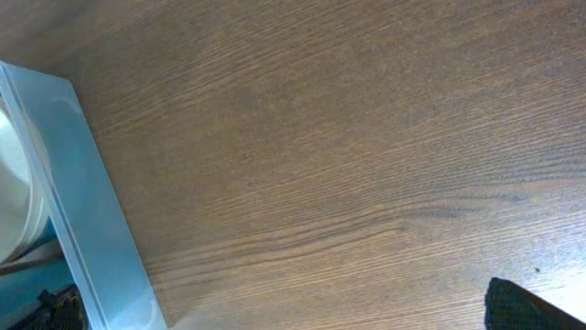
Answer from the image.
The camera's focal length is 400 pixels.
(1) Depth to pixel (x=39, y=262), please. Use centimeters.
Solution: ~36.4 centimeters
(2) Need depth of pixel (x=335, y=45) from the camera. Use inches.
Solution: ~13.6 inches
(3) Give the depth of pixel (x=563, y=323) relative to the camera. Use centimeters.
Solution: ~6.9 centimeters
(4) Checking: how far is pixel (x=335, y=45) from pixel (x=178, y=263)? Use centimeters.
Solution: ~26.2 centimeters
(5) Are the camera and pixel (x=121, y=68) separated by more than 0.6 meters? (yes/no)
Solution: no
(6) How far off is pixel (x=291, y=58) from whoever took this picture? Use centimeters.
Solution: ~35.5 centimeters
